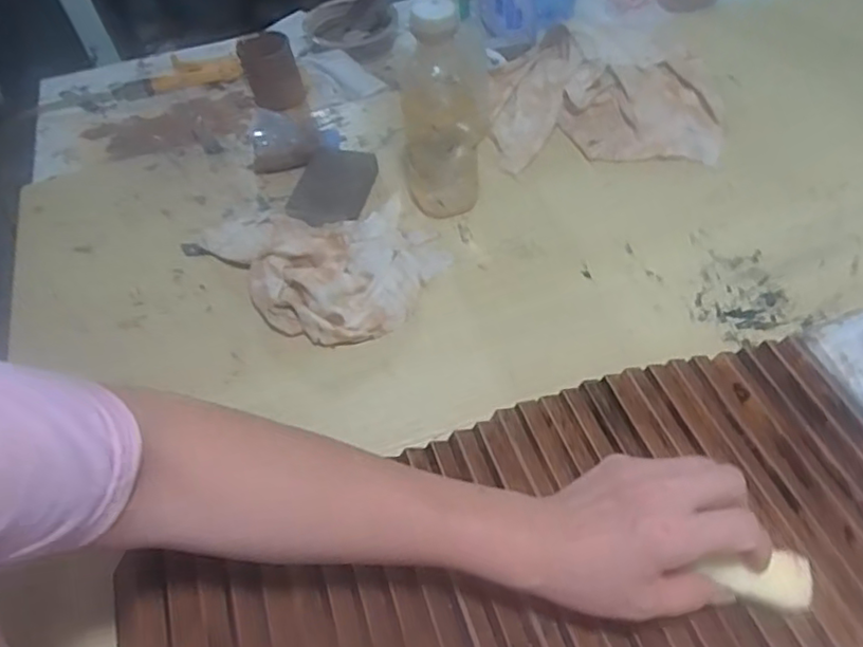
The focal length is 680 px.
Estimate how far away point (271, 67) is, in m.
0.806
